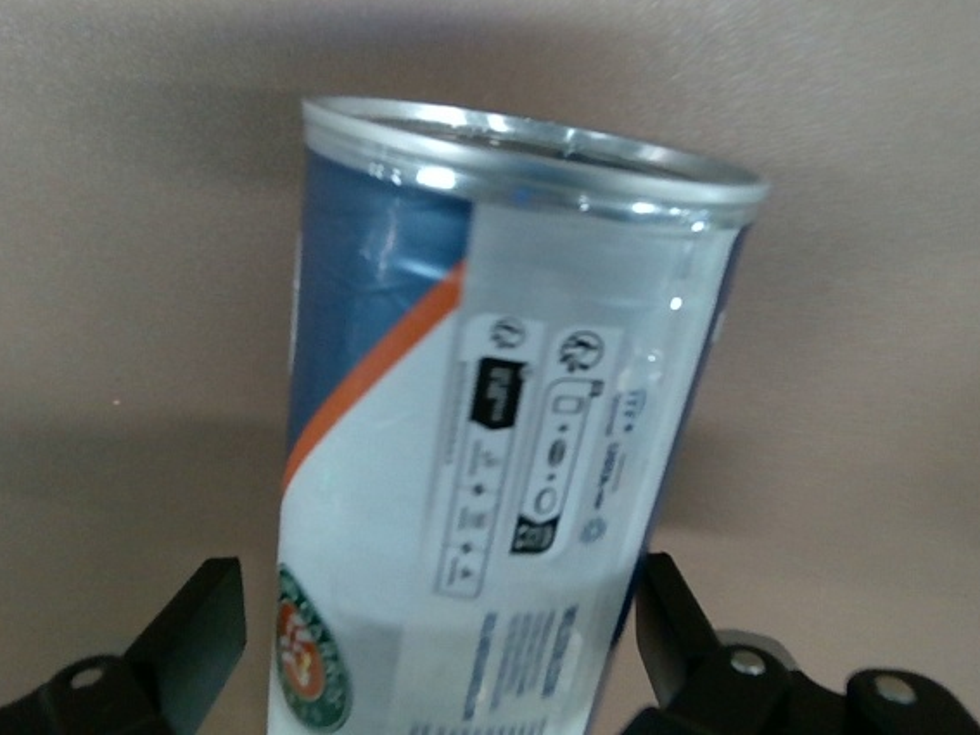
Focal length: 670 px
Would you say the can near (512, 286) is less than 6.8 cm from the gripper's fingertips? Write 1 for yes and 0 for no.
0
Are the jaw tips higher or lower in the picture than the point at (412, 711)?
higher
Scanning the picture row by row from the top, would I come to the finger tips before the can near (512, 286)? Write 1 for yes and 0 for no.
0
